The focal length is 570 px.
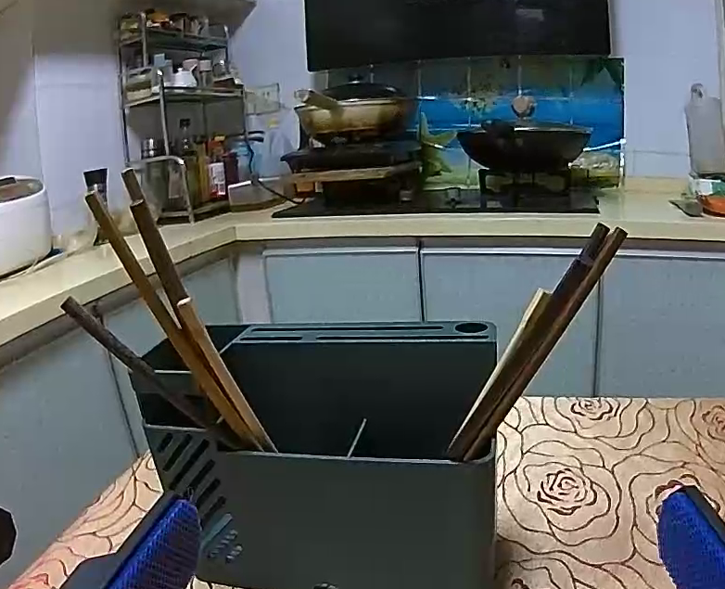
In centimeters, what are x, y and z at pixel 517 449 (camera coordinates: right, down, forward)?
(13.6, 13.6, 47.8)

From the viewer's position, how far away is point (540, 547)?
1.158 feet

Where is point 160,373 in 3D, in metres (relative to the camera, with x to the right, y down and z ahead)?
(-0.110, 0.041, 0.295)

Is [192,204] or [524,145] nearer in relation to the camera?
[524,145]

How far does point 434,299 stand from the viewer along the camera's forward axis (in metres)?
1.175

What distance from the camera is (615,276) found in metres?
1.033

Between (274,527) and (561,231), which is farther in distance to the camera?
(561,231)

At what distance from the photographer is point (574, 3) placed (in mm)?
1279

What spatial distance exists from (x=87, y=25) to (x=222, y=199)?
2.090 ft

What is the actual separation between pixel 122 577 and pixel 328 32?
1645mm

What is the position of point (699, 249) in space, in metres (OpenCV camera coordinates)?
(0.642, -0.097, 0.959)

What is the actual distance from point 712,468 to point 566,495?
137mm

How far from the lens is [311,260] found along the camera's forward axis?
124.6cm

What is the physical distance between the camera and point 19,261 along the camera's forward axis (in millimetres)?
1045

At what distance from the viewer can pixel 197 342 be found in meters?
0.285

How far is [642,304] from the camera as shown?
1.028 metres

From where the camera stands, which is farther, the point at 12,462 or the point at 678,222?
the point at 678,222

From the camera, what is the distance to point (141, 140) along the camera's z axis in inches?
57.91

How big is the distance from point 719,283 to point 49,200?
1.468 m

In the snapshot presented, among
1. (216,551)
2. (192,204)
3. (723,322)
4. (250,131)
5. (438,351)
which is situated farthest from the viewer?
(250,131)

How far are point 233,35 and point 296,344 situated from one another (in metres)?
1.718

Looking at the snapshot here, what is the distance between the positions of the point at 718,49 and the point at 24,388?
1779 mm

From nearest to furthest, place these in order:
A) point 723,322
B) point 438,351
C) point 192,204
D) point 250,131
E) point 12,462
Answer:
point 438,351 → point 12,462 → point 723,322 → point 192,204 → point 250,131
